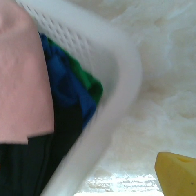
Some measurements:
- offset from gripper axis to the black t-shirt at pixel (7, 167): left: 7.4cm, down: 6.8cm
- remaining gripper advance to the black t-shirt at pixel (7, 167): 5.4cm
